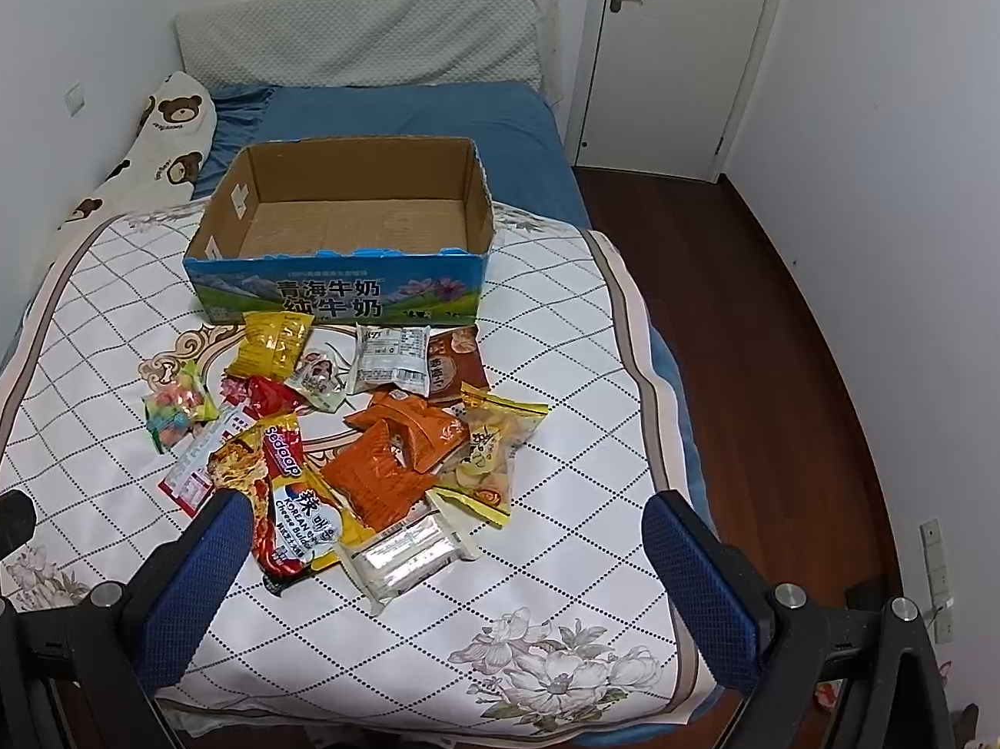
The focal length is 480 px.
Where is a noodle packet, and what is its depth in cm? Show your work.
Location: (387, 354)
Edge pixels: (355, 359), (426, 360)
Size in pixels = √((426 - 355)² + (360 - 359)²) = 71 px
Actual size ≈ 8.1 cm
Distance from the camera = focal length × actual size / size in pixels = 480 × 8.1 / 71 = 54.8 cm
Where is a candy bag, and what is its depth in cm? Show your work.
Location: (477, 482)
Edge pixels: (474, 512), (505, 398)
Size in pixels = √((505 - 474)² + (512 - 398)²) = 118 px
Actual size ≈ 11.3 cm
Distance from the camera = focal length × actual size / size in pixels = 480 × 11.3 / 118 = 46.0 cm
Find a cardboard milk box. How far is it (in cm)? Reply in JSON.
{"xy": [336, 230], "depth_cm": 65.6}
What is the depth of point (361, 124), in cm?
151.4
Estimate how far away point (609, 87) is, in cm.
185.7
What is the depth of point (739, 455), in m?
1.305
